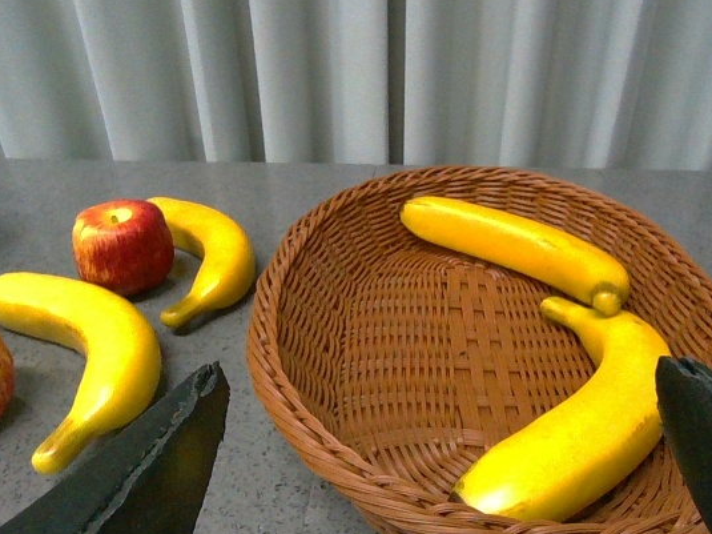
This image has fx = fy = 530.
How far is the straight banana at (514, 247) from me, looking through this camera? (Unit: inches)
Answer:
14.6 inches
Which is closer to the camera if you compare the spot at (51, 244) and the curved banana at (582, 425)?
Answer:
the curved banana at (582, 425)
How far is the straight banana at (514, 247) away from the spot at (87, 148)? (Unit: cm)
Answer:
57.8 centimeters
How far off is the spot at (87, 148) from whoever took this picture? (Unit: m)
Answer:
0.694 meters
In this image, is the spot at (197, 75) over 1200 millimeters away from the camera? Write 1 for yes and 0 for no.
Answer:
0
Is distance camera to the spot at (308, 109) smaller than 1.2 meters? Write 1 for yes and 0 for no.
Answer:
1
